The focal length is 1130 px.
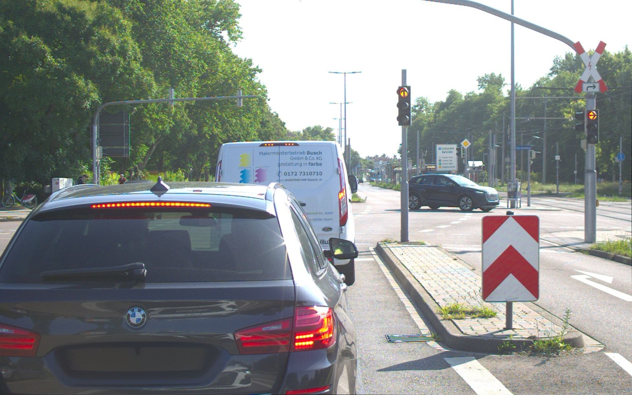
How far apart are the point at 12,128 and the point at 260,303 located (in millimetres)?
55071

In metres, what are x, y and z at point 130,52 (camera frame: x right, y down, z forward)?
(-9.86, -7.50, 60.48)

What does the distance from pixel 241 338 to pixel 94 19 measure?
2186 inches

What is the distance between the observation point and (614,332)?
1055 cm

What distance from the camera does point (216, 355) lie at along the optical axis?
4.60m

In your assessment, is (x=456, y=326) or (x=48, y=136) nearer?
(x=456, y=326)

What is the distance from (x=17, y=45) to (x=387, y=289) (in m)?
44.2

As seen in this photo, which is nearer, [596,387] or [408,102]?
[596,387]

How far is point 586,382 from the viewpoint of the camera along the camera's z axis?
27.0ft

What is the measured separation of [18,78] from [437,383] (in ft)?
165

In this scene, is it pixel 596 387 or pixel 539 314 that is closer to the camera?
pixel 596 387

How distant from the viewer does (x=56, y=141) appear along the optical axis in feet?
200

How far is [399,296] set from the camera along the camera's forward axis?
46.2ft

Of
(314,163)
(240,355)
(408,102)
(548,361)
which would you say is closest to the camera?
(240,355)

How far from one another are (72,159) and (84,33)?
7790 millimetres

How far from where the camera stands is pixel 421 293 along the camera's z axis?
13.9 metres

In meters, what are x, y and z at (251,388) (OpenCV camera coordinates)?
(-0.25, 0.78, 4.56)

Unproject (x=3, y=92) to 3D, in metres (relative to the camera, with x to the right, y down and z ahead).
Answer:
(-15.85, -5.10, 57.55)

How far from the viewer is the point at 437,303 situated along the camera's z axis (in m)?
12.2

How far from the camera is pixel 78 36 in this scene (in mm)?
58917

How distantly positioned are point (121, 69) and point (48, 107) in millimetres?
5033

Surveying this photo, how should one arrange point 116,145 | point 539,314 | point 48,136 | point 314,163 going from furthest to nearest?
1. point 116,145
2. point 48,136
3. point 314,163
4. point 539,314

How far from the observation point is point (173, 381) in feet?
15.0
